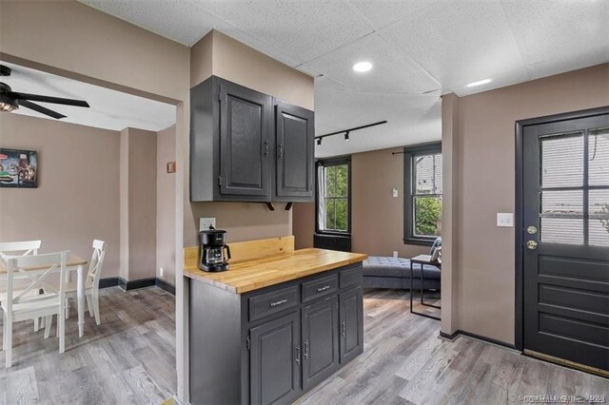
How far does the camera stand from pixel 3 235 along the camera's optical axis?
3877 millimetres

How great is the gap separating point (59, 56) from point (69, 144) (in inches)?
138

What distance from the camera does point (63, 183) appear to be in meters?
4.34

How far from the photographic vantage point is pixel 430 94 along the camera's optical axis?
308 cm

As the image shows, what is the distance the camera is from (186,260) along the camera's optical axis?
6.68 feet

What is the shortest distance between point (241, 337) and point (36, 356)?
2358mm

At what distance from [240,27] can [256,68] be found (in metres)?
0.34

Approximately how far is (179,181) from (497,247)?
2965mm

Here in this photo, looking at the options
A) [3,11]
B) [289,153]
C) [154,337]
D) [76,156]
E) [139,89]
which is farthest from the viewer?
[76,156]

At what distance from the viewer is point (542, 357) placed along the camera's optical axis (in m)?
2.62

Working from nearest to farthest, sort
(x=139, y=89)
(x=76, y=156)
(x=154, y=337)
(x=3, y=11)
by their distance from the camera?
1. (x=3, y=11)
2. (x=139, y=89)
3. (x=154, y=337)
4. (x=76, y=156)

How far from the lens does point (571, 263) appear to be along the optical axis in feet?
8.32

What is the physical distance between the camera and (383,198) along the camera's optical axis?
5.89 meters

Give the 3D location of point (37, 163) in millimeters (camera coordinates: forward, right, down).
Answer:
(4117, -3743, -540)

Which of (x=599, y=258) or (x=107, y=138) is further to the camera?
(x=107, y=138)

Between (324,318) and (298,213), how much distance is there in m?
5.62

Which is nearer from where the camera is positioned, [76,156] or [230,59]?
[230,59]

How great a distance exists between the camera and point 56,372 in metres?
2.42

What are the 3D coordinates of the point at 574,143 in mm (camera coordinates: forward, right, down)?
(2539, 2333, -514)

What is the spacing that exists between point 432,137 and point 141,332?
16.2 ft

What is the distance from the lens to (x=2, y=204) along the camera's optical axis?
3.89 meters

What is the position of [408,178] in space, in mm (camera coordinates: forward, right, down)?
(5488, 1948, -454)

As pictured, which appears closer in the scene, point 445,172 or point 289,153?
point 289,153
